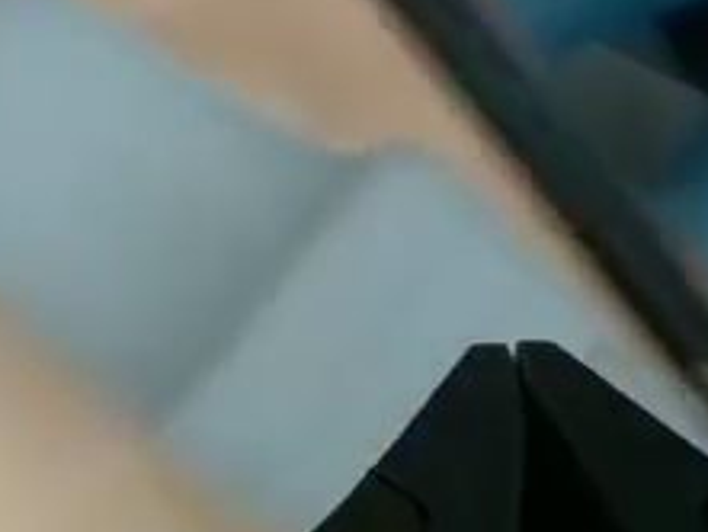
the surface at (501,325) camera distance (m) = 0.256
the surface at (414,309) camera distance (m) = 0.250
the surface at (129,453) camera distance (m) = 0.288
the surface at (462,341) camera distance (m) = 0.252
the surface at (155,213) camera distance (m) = 0.284
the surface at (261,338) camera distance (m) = 0.240
